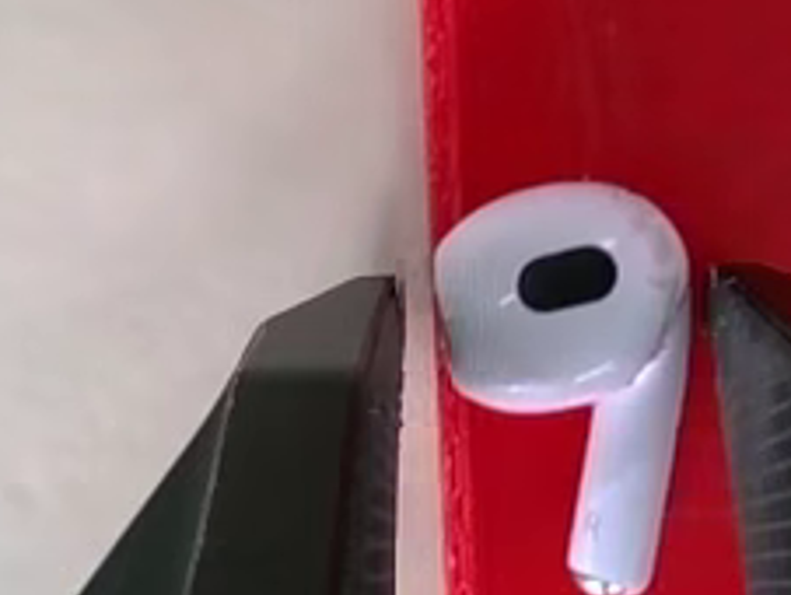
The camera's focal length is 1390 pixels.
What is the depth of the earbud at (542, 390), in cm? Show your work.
Real size ≈ 1.6 cm
Opposite edges: (463, 390), (684, 390)
Size in the image = 684 - 463 = 221 px
Depth = focal length × real size / size in the image = 1390 × 1.6 / 221 = 10.1 cm
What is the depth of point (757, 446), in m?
0.087
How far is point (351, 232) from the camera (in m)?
0.103
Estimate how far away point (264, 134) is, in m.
0.101
